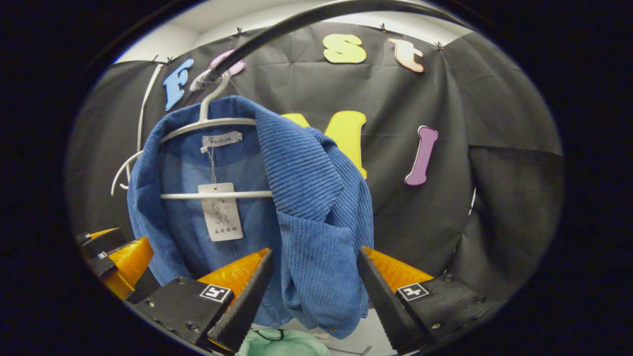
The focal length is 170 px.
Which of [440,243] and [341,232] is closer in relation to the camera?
[341,232]

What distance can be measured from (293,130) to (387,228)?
73.5 centimetres

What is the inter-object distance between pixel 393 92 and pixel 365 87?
0.126 meters

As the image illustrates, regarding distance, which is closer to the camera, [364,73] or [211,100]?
[211,100]

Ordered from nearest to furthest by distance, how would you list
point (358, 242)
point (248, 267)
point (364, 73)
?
1. point (248, 267)
2. point (358, 242)
3. point (364, 73)

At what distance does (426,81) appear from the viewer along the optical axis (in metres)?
0.554

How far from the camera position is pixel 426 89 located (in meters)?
0.563

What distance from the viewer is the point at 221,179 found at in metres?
0.190

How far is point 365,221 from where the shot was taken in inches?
7.17

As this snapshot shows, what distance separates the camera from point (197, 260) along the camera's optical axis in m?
0.199

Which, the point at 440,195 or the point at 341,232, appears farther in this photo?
the point at 440,195

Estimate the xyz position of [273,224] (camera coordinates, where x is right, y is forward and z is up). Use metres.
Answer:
(-0.058, 0.212, -0.071)

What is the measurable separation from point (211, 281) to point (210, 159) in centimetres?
16.3

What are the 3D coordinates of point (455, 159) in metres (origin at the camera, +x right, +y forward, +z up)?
(0.699, 0.622, 0.114)

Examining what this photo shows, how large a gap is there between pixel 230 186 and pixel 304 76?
0.608 meters

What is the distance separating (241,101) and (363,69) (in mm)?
661

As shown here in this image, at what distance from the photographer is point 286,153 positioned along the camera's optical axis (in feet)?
0.425

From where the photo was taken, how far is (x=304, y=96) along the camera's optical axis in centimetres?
57.8

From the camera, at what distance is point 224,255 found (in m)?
0.206

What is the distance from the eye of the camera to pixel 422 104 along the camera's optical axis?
581mm

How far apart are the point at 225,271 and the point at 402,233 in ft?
2.730

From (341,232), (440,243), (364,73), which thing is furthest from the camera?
(440,243)

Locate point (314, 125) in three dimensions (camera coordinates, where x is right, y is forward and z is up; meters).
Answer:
(-0.007, 0.597, 0.220)
